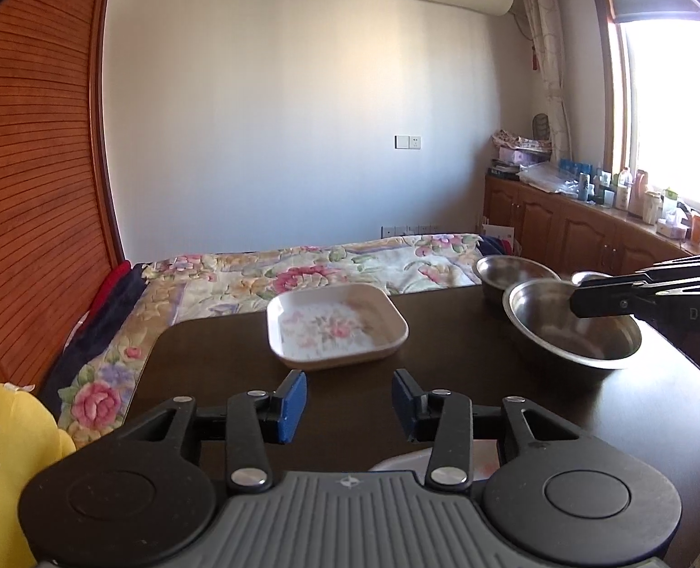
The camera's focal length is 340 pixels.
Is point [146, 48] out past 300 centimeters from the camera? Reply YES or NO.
NO
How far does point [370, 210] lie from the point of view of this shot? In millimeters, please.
2140 millimeters
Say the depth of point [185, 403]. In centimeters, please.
8.7 centimeters
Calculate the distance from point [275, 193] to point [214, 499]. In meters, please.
2.071 meters
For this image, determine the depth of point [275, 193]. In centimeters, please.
198.8 centimeters
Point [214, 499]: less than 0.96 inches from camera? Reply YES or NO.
NO
